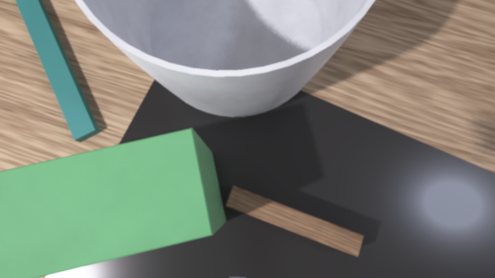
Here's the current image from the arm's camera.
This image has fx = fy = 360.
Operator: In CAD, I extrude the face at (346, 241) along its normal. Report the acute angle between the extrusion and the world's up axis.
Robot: 0°
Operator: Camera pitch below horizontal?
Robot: 81°
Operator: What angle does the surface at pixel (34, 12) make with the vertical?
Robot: 90°
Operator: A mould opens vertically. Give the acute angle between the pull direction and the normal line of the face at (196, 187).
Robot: 0°
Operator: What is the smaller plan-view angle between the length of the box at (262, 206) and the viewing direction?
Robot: 68°
